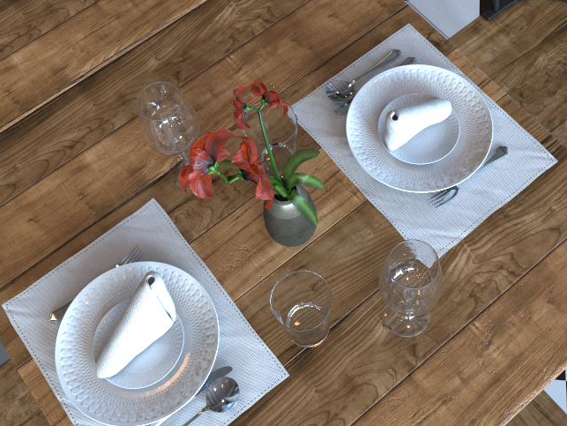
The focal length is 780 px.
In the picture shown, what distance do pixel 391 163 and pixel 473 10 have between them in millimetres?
1205

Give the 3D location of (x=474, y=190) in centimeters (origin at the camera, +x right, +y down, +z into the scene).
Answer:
(29, -3, 119)

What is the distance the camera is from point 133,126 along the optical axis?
130 cm

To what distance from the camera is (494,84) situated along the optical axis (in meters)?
1.26

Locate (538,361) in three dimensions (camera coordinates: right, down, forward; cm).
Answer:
(35, 20, 109)

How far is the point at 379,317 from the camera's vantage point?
3.71ft

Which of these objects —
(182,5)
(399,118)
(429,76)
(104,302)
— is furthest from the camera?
(182,5)

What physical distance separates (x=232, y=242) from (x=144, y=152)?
22 cm

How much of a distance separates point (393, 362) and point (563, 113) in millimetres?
733

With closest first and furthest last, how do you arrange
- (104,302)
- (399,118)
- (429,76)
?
(399,118) → (104,302) → (429,76)

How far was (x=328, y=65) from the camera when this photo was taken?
131 cm

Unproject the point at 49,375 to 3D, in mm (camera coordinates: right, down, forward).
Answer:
(-328, 227, 1150)

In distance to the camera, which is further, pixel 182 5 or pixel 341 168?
pixel 182 5

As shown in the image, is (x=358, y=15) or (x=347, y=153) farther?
(x=358, y=15)

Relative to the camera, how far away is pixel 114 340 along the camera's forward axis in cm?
109

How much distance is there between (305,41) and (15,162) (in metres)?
0.52

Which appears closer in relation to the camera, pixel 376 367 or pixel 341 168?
pixel 376 367

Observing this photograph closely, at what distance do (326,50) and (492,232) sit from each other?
42 cm

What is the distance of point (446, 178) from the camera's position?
1.19m

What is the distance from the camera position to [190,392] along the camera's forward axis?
3.63 feet

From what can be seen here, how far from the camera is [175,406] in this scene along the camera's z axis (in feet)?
3.60

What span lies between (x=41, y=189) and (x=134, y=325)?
1.08ft

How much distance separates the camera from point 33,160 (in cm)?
129
